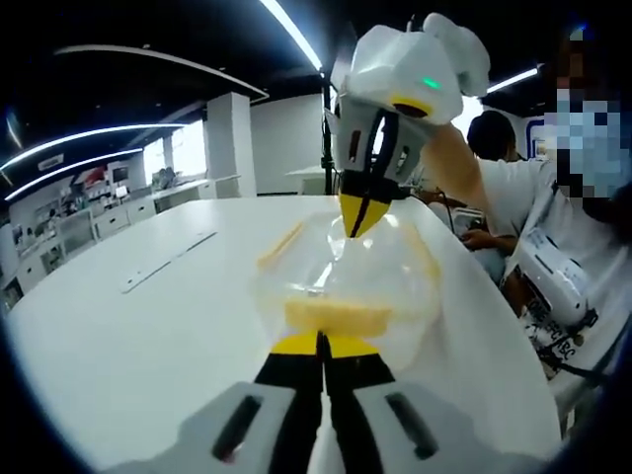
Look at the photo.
The camera is separated from the spot at (x=433, y=331) by 167 mm.
The distance from the camera to the spot at (x=198, y=135) is 4161 mm.
How much farther the spot at (x=289, y=82) is than the spot at (x=147, y=198) from the camera: 1772 mm.
From the viewpoint of this photo, the spot at (x=454, y=171) is 256 mm away.
The spot at (x=228, y=281) and the spot at (x=454, y=171) sit about 369 mm from each other.
Of the spot at (x=228, y=281) and the spot at (x=227, y=320), the one farther from the camera is the spot at (x=228, y=281).
